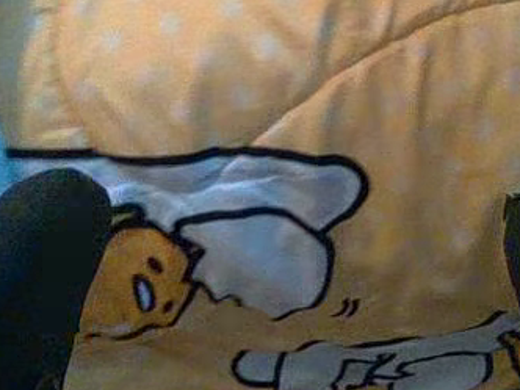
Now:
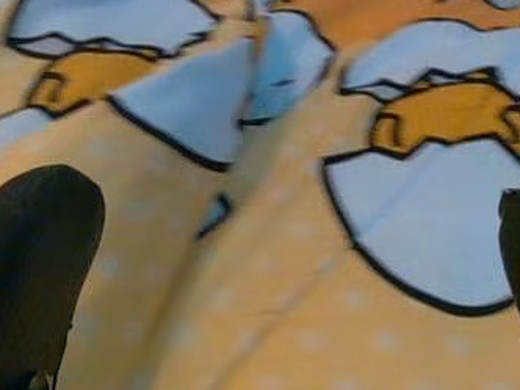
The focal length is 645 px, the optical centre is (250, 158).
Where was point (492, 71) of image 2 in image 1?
out of view
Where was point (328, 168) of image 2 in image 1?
out of view
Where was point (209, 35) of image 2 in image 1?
out of view
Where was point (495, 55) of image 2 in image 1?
out of view
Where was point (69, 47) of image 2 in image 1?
out of view
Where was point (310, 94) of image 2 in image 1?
out of view
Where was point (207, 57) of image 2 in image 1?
out of view
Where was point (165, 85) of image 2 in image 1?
out of view
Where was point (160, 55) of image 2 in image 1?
out of view
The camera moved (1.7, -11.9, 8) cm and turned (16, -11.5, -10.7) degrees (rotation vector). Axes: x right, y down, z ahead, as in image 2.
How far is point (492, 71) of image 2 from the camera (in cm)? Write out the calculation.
Match in image 1: out of view, so can't triangulate
Depth by eye ≈ 40.7 cm
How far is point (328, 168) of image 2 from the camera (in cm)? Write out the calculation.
Match in image 1: out of view, so can't triangulate
Depth by eye ≈ 35.6 cm
